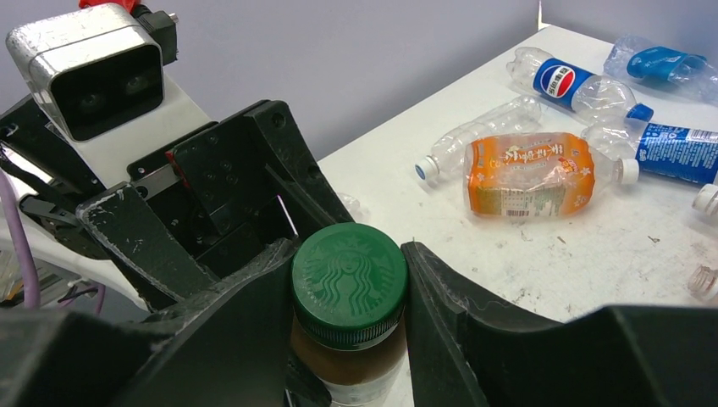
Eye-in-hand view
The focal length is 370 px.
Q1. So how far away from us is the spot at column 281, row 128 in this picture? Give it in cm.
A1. 18.6 cm

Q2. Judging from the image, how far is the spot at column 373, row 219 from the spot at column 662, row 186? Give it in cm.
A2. 37.2 cm

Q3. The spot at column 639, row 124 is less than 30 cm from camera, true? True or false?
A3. false

